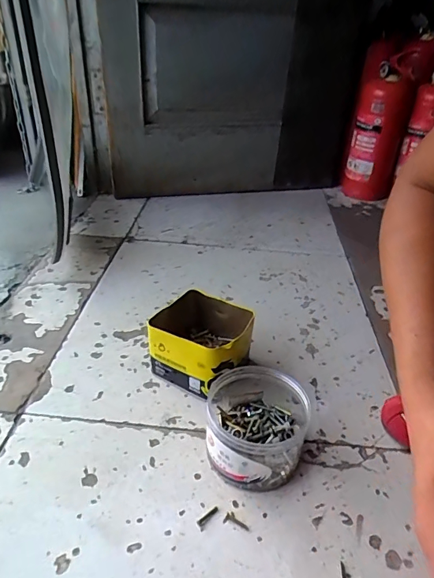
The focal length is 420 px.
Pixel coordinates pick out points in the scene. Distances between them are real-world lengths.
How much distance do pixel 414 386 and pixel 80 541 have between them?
0.35m

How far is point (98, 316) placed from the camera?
0.72 meters

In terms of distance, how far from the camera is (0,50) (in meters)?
1.19

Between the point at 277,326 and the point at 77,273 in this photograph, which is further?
the point at 77,273

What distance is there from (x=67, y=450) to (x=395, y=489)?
384mm

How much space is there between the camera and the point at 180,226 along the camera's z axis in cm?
103.6

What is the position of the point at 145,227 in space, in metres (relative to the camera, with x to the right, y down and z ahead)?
(-0.174, -0.149, 1.022)

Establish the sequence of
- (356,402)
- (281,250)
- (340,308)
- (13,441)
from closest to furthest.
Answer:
(13,441)
(356,402)
(340,308)
(281,250)

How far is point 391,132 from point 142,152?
2.188 ft

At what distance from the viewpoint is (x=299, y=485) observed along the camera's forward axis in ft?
1.57

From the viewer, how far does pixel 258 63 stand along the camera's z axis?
1021 mm

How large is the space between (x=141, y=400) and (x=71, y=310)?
0.25m

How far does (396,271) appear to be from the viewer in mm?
362

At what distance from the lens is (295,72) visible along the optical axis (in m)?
1.07

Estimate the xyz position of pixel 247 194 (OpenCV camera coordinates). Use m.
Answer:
(0.088, -0.270, 1.208)

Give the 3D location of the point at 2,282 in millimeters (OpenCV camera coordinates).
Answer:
(-412, -12, 809)

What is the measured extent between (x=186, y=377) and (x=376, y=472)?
0.26m

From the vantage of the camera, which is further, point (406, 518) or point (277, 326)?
point (277, 326)

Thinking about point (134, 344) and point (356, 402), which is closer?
point (356, 402)

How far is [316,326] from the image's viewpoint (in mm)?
727

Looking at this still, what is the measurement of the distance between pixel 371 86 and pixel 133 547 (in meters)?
1.15

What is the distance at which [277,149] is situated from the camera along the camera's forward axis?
3.864ft

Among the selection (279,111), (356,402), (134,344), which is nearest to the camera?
(356,402)
